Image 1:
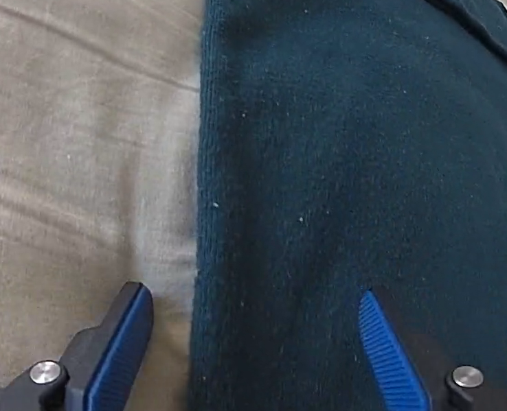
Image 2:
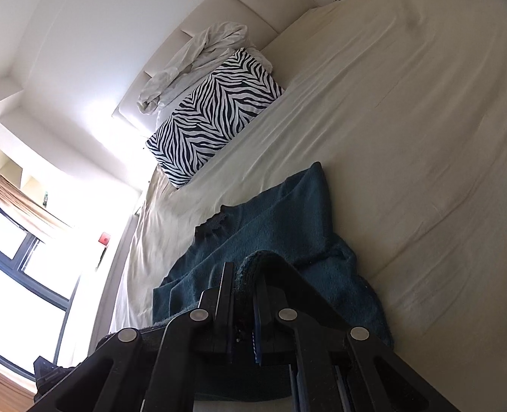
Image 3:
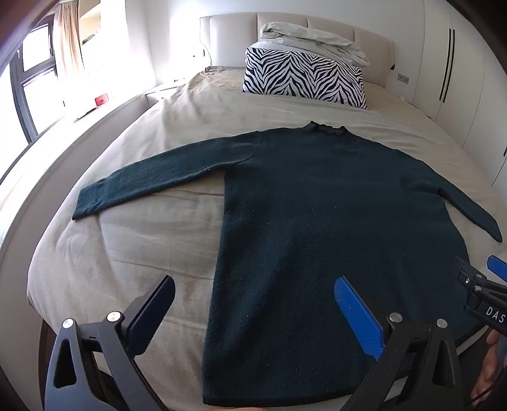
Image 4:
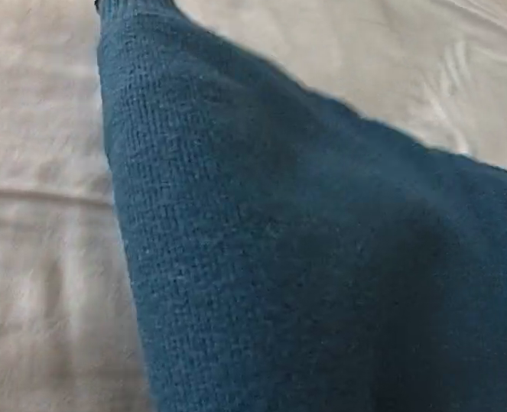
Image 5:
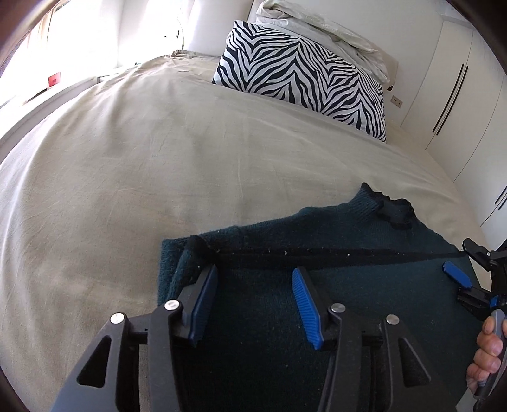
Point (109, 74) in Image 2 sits 171.1 cm from the camera.
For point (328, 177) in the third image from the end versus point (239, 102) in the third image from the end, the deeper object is point (239, 102) in the third image from the end.
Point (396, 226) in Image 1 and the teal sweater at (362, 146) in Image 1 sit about 4.0 cm from each other.
